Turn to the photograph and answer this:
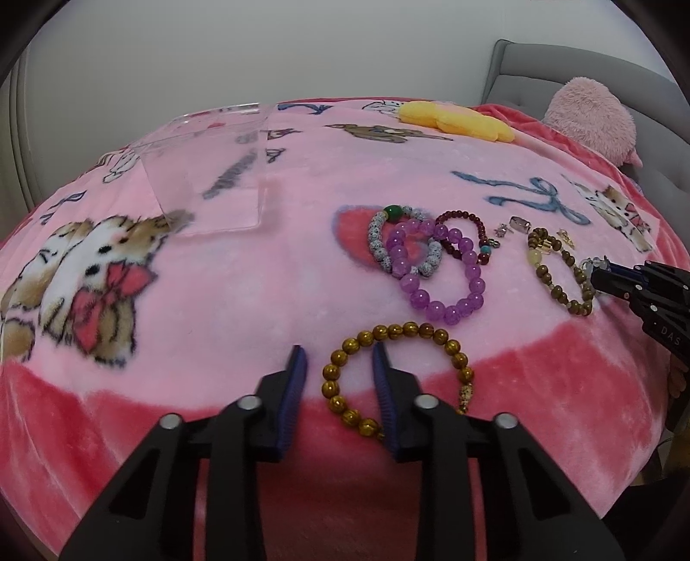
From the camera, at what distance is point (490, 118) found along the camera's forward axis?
52.7 cm

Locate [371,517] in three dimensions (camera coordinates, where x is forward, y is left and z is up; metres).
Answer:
(0.068, -0.010, -0.081)

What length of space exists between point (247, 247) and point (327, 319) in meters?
0.07

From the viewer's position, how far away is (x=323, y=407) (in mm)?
99

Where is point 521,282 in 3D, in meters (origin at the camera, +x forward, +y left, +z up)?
(0.143, -0.116, 0.005)

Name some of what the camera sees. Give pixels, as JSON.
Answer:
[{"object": "clear plastic box", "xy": [207, 172]}, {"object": "golden-brown beaded bracelet", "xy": [410, 329]}]

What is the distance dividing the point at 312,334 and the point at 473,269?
98 millimetres

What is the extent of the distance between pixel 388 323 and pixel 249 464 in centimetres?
8.8

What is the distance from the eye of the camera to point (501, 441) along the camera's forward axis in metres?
0.06

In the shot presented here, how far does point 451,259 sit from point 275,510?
159 mm

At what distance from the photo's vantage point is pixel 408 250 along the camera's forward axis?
6.05 inches

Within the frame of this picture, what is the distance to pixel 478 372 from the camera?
0.11m

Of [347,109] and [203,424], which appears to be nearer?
[203,424]

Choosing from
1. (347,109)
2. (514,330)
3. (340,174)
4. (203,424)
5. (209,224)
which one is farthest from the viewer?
(347,109)

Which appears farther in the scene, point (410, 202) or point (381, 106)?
point (381, 106)

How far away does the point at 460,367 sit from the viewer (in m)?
0.11

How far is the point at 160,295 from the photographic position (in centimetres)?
12.8

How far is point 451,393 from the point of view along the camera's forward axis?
0.10 meters
